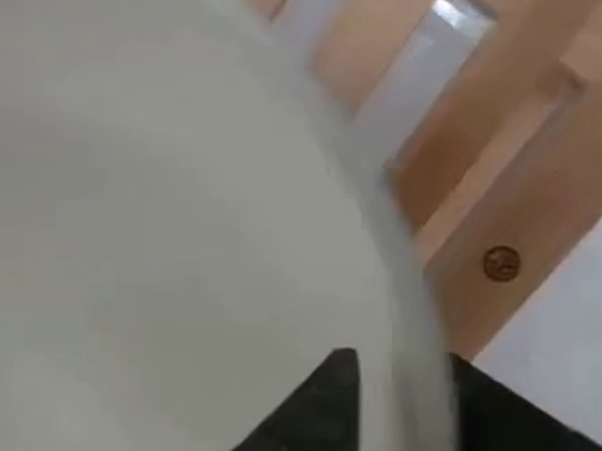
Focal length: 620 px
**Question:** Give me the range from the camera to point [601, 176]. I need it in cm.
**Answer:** 13.2

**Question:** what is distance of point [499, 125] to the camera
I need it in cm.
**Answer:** 13.3

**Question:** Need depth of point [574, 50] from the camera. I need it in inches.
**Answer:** 5.0

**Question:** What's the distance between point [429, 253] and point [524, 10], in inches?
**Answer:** 2.2

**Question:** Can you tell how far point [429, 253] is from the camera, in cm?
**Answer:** 14.2

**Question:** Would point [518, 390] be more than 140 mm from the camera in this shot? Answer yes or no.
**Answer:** yes

